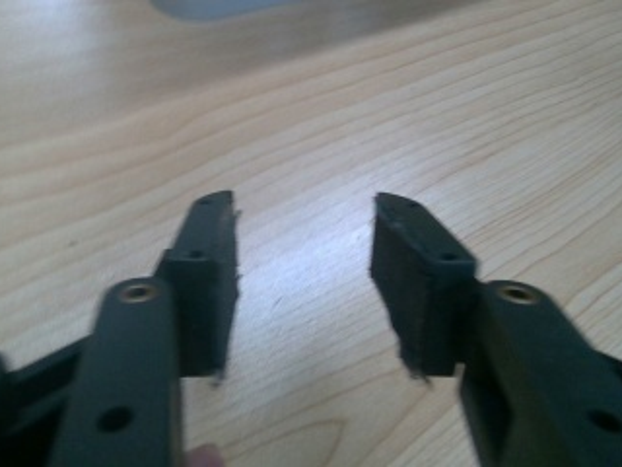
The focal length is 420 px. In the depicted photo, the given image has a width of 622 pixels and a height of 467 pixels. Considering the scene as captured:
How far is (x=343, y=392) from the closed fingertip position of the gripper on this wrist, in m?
0.052

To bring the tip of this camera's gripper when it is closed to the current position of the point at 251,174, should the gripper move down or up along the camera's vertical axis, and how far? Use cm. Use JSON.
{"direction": "up", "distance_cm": 2.5}

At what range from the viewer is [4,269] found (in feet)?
0.412

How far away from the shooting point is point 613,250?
187 mm

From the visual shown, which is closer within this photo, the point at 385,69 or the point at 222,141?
the point at 222,141

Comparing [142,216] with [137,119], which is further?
[137,119]

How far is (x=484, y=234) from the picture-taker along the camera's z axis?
176 mm

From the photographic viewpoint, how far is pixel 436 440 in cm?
13.2

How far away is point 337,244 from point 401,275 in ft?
0.222

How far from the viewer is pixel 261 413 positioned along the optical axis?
0.124 meters

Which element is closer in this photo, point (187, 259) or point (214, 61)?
point (187, 259)

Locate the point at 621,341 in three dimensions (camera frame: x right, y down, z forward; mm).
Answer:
(115, 40, 165)

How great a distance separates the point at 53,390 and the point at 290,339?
0.082m

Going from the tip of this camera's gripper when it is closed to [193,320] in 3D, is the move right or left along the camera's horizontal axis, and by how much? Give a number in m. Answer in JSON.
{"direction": "left", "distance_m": 0.023}

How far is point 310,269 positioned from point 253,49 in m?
0.116

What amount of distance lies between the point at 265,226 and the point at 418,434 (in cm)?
8.4

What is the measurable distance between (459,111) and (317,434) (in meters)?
0.162

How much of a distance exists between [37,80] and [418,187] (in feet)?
0.537

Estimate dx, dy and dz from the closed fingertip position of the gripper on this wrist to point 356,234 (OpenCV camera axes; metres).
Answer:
(0.016, -0.002, 0.050)

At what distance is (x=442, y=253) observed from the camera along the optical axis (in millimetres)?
82

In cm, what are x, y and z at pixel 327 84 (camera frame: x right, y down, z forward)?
(0.7, -7.0, 20.0)

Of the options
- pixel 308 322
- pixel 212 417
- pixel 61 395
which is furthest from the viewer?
pixel 308 322

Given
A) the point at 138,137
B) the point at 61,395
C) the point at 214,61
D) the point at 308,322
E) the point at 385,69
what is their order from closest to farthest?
the point at 61,395 → the point at 308,322 → the point at 138,137 → the point at 214,61 → the point at 385,69

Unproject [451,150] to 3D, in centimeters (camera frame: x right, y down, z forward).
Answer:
(6.3, -3.7, 19.6)

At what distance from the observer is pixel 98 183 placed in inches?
5.81

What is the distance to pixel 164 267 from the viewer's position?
0.252 ft

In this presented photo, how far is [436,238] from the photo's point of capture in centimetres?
8.8
